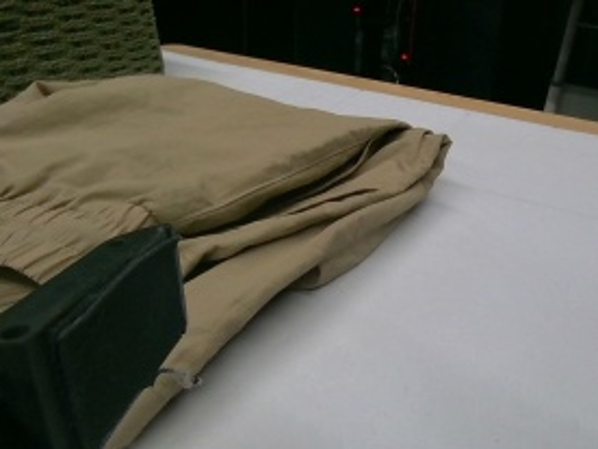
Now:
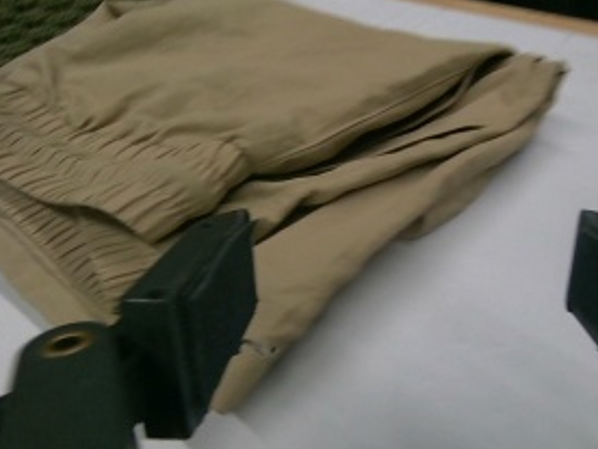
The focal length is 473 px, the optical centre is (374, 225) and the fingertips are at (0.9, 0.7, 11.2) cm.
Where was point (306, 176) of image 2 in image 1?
[210, 235]
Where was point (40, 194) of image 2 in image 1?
out of view
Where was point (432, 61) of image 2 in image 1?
[333, 134]
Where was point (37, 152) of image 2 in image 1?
out of view
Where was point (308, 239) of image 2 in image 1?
[208, 289]
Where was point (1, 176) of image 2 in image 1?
out of view
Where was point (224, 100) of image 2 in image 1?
[143, 170]
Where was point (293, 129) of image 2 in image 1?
[200, 193]
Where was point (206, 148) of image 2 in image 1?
[117, 210]
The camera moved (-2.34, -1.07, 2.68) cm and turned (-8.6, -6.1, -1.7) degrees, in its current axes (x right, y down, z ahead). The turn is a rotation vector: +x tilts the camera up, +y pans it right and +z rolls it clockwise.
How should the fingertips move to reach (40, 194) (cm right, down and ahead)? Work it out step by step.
In image 1: out of view, so can't triangulate
Depth ≈ 21.5 cm
Right of the camera ≈ -15.4 cm
Down from the camera ≈ -1.4 cm
From the fingertips = (right, down, depth) - fingertips = (-15.4, -1.4, 21.5) - (0.9, 0.7, 11.2) = (-16.3, -2.1, 10.3) cm
Would closing now pinch that exact spot? no
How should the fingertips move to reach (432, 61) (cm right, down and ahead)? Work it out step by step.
In image 1: (333, 134)
Lens distortion: small
With the camera's turn undone = (333, 134) rotated by (8.6, 6.1, 1.7) degrees = (387, 58)
Disparity in x = 387 - 432 = -45 px
Pixels from centre = 387 - 374 = 13 px
Depth = (focal length * move right - pixels from centre * move ahead) / disparity = (473 * (-2.34) - 13 * 2.68) / (-45) = (-1106.82 - 34.84) / (-45) = -1141.66 / (-45) = 25.4 cm
Right of the camera = (x - centre x) * depth / focal length = (432 - 374) * 25.4 / 473 = 3.1 cm
Down from the camera = (y - centre y) * depth / focal length = (61 - 225) * 25.4 / 473 = -8.8 cm
From the fingertips = (right, down, depth) - fingertips = (3.1, -8.8, 25.4) - (0.9, 0.7, 11.2) = (2.2, -9.5, 14.2) cm
Would closing now pinch that exact spot? no
